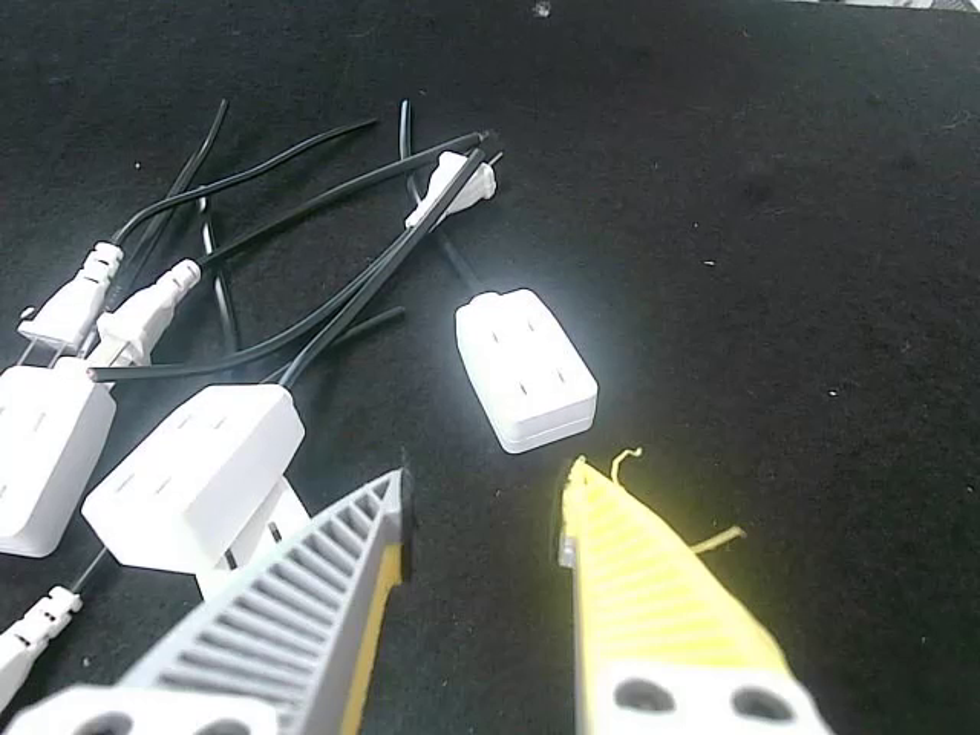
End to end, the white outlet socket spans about 53 mm.
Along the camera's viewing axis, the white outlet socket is 205 mm out.
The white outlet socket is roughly 33 mm across.
